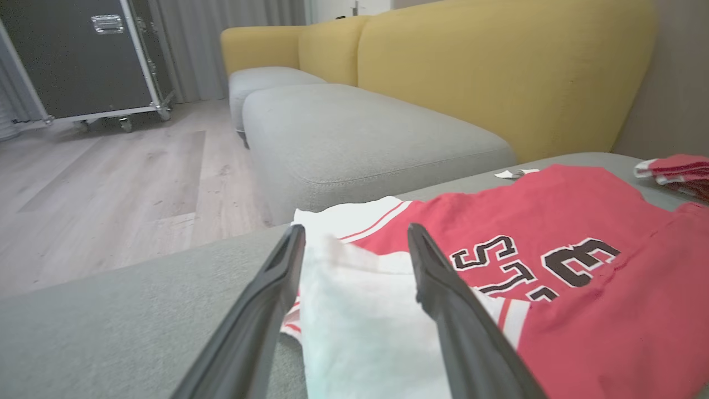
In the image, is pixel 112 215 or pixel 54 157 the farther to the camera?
pixel 54 157

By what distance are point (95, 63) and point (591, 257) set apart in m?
2.570

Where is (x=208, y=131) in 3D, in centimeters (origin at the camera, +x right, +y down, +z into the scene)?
(-104.2, -48.7, 194.2)

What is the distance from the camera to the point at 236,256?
0.256 m

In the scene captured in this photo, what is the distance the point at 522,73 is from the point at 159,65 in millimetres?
2625

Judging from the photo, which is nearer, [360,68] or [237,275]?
[237,275]

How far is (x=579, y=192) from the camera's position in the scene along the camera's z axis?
0.994 feet

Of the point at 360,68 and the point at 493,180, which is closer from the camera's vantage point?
the point at 493,180

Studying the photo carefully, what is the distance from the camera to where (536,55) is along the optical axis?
2.007 ft

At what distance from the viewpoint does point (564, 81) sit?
0.578 meters

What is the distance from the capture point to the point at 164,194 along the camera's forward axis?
1131mm

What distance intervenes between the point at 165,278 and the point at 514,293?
28.3cm

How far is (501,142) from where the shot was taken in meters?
0.650

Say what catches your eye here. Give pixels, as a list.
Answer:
- sleeve [359, 321]

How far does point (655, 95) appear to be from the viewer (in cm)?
62.2

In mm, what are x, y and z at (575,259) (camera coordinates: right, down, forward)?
(181, 49, 215)

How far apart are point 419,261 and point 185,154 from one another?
1784 mm

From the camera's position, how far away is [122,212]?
1019 millimetres
